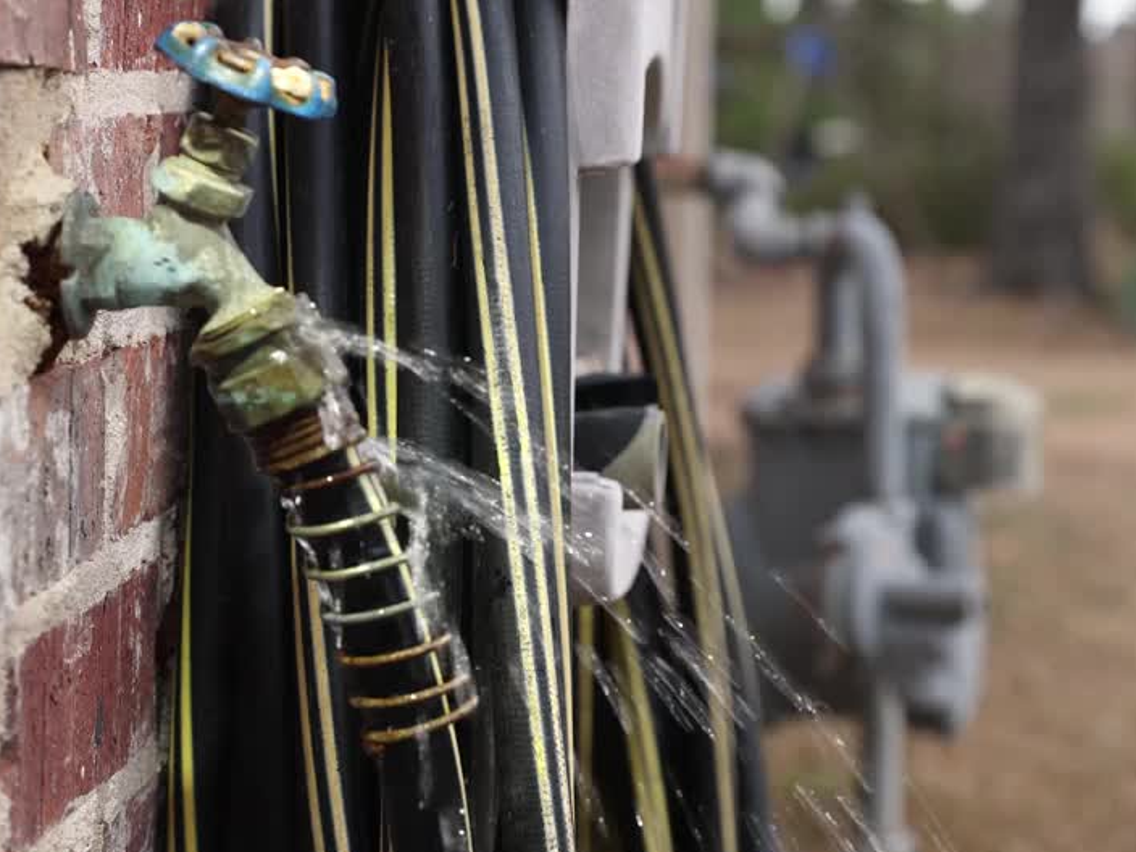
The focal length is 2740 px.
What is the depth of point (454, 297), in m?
0.819
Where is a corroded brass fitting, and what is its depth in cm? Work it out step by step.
Position in the image: (204, 238)
Edge pixels: (200, 23), (233, 428)
Apparent size = √((233 − 200)² + (428 − 23)²) = 406 px
Actual size ≈ 10.9 cm
Distance from the camera = focal length × actual size ÷ apparent size = 2740 × 10.9 ÷ 406 = 73.6 cm
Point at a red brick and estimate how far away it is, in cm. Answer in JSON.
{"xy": [41, 484], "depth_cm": 73.1}
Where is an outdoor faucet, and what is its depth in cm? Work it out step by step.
Position in the image: (276, 386)
Edge pixels: (158, 39), (438, 765)
Apparent size = √((438 − 158)² + (765 − 39)²) = 778 px
Actual size ≈ 21.0 cm
Distance from the camera = focal length × actual size ÷ apparent size = 2740 × 21.0 ÷ 778 = 74.0 cm
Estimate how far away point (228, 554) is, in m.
0.823
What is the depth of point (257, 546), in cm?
82.2
